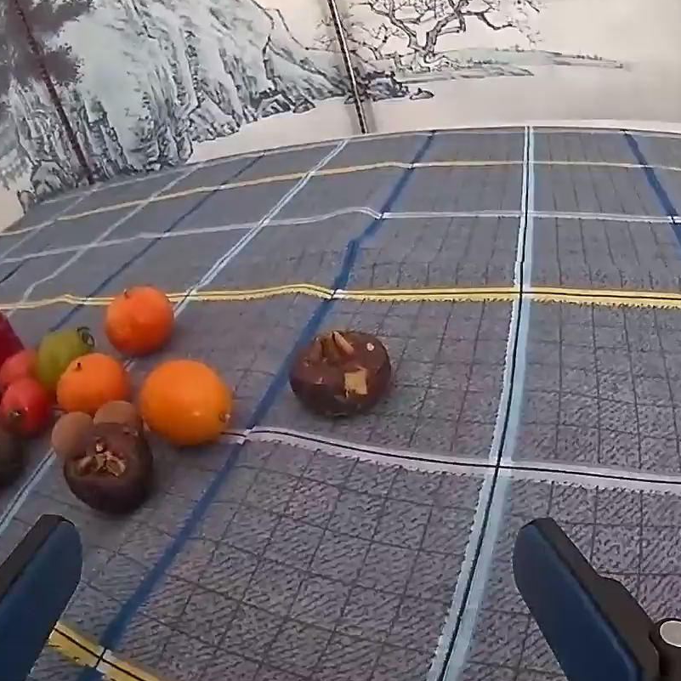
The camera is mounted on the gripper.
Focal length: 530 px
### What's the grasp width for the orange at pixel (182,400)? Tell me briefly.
It measures about 0.040 m.

